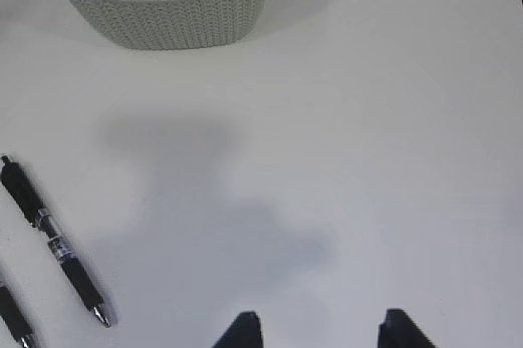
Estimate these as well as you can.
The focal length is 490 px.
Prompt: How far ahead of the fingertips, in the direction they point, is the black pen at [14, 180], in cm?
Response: 23.9 centimetres.

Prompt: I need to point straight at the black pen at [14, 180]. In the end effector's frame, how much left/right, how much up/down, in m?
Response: Left by 0.211 metres / down by 0.045 metres.

